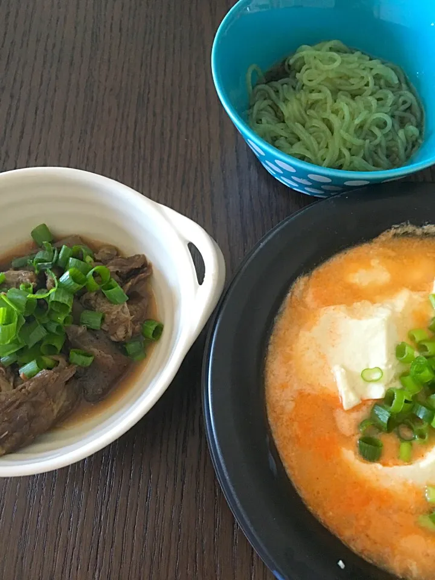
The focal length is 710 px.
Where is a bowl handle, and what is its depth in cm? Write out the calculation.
Position in the image: (209, 261)
Edges: (184, 215), (211, 313)
Span in the image = √((211 − 184)² + (313 − 215)²) = 102 px
True span ≈ 5.2 cm
Distance from the camera = focal length × true span / span in the image = 710 × 5.2 / 102 = 36.2 cm
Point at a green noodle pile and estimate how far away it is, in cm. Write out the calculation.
Position in the image: (337, 109)
Edges: (248, 89), (422, 127)
Span in the image = √((422 − 248)² + (127 − 89)²) = 178 px
True span ≈ 10.9 cm
Distance from the camera = focal length × true span / span in the image = 710 × 10.9 / 178 = 43.5 cm
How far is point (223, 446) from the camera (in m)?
0.348
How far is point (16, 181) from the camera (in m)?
0.390
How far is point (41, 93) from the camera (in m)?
0.496
